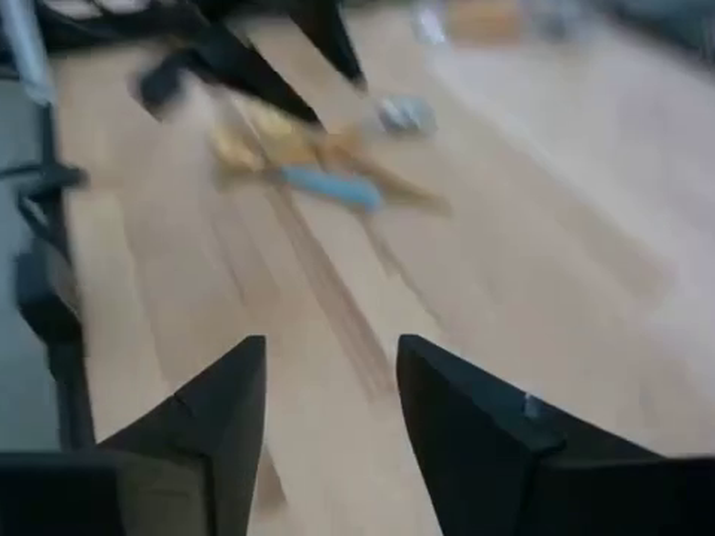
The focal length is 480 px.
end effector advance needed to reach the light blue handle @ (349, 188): 12.4 in
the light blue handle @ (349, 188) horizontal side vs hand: right
